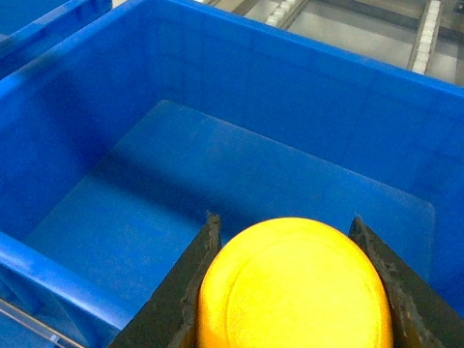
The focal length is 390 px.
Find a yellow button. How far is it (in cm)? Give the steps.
Pixel: (293, 299)
Endpoints: (200, 293), (384, 293)
Span in pixels = 384 - 200 = 184 px
Actual span: about 3.4 cm
Distance from the camera = focal length * actual span / span in pixels = 390 * 3.4 / 184 = 7.2 cm
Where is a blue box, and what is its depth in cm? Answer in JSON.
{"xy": [80, 173], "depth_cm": 44.8}
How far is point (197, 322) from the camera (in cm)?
6.8
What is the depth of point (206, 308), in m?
0.07
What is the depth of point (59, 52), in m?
0.36
